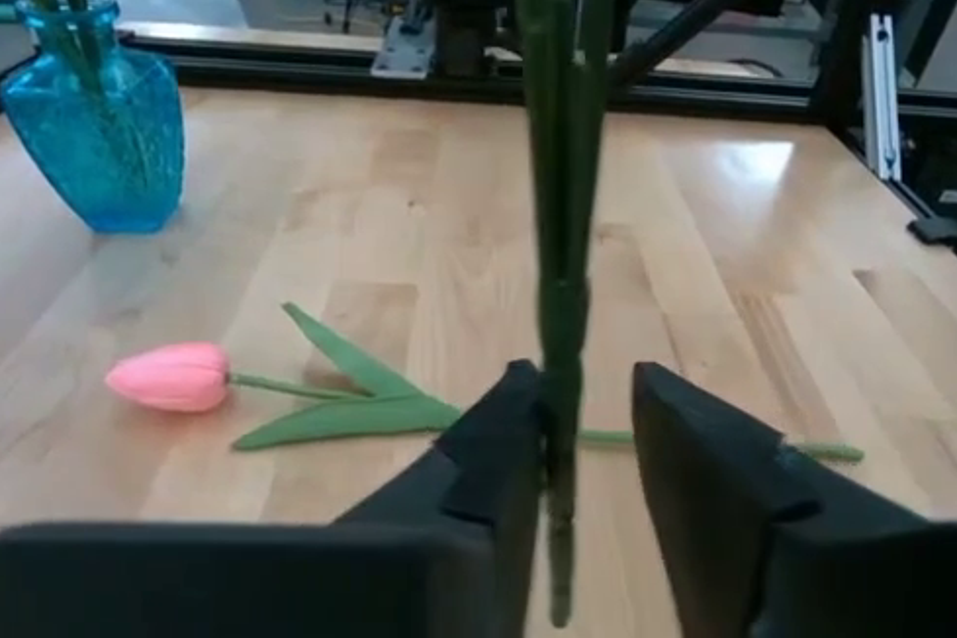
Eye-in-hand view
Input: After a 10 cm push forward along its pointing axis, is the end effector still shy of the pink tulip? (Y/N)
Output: Y
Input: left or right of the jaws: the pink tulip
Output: left
